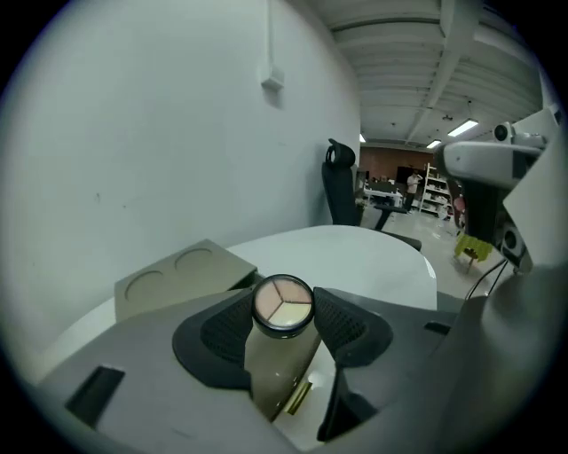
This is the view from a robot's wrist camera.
| more distant: the spot at <364, 294> or the spot at <362, 266> | spot at <362, 266> |
| spatial distance the spot at <362, 266> to the spot at <364, 294> (inches) | 3.6 |
| camera-to-spot at <222, 139> distance (inches) | 12.7 |
| which nearer the spot at <365, 251> vs the spot at <207, 306> | spot at <207, 306> |
| the spot at <358, 199> distance from the spot at <365, 251> (inches) | 57.6 |
| the spot at <320, 256> camera range (inches) | 13.5 |
| range to the spot at <358, 199> (inches) | 61.2 |
